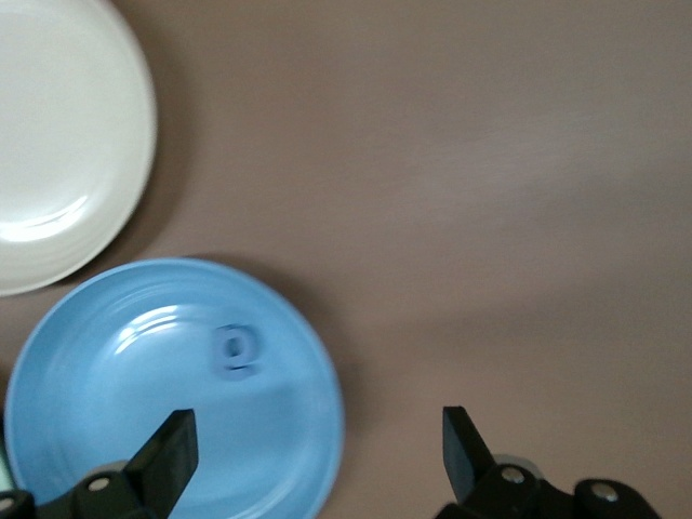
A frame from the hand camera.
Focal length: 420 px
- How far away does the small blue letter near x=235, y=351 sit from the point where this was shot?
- 0.260 m.
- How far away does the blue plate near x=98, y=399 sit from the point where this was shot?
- 0.264 m.
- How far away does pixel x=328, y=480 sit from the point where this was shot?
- 0.249 m.
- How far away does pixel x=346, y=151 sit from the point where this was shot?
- 0.259 m.
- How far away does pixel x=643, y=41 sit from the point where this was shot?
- 0.255 m.
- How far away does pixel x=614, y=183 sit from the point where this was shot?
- 0.259 m.
